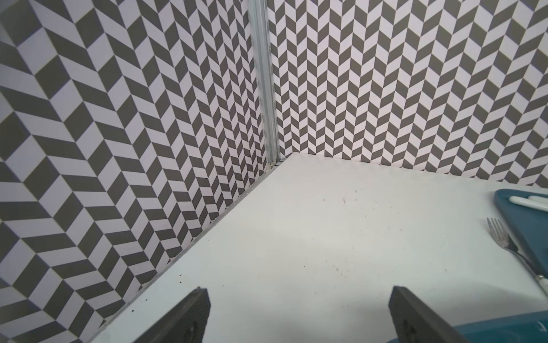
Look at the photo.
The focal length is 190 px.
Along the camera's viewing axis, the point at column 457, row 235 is 0.289 metres out.
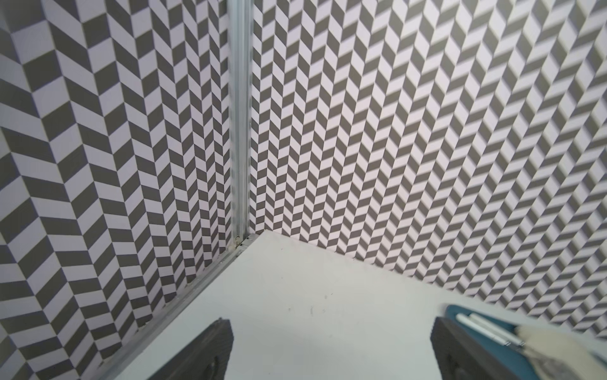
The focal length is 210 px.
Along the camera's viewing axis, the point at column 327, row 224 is 0.539 metres out.
